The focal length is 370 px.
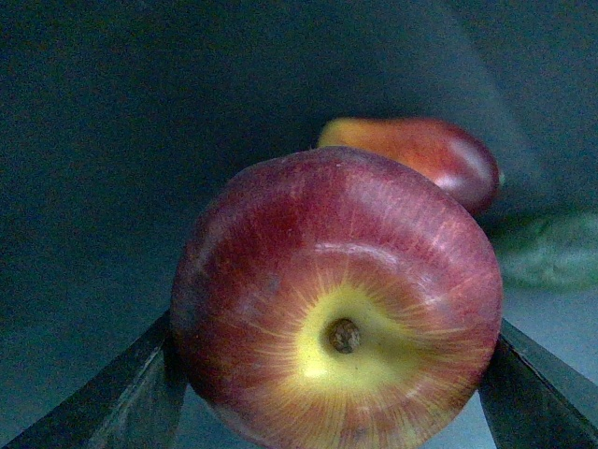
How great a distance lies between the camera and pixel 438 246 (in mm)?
70

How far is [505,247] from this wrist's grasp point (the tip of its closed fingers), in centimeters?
17.8

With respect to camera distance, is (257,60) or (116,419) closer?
(116,419)

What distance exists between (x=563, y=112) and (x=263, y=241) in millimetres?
305

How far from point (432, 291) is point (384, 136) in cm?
21.6

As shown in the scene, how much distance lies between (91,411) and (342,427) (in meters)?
0.045

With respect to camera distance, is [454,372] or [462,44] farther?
[462,44]

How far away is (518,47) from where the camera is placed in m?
0.288

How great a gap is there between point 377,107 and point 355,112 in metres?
0.018

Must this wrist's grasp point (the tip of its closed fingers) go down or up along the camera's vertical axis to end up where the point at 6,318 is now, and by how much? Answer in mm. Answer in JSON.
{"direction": "down", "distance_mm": 56}

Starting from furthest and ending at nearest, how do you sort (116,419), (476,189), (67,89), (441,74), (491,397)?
(67,89), (441,74), (476,189), (491,397), (116,419)

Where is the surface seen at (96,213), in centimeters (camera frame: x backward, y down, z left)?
(-32.4, -1.3, 17.7)

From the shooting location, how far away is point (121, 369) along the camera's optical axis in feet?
0.230

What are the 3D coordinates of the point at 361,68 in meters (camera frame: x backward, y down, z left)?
(-0.303, -0.131, -0.051)

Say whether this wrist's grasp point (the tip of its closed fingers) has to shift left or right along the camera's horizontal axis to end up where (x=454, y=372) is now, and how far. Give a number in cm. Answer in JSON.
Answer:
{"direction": "right", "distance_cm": 2.3}

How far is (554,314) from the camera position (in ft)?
0.839

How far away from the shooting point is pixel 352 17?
12.27 inches

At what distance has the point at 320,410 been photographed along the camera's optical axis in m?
0.071

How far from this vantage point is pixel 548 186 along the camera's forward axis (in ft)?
0.879

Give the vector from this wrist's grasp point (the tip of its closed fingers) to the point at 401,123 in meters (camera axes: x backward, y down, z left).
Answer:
(-0.172, -0.099, -0.067)

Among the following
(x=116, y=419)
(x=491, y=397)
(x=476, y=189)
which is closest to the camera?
(x=116, y=419)

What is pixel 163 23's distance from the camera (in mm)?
340

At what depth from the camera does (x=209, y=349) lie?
7.0 cm

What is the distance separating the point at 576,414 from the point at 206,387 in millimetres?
67

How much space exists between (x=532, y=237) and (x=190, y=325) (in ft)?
0.741

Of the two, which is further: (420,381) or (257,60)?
(257,60)

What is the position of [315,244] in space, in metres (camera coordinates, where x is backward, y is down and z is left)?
(-0.066, 0.003, -0.003)
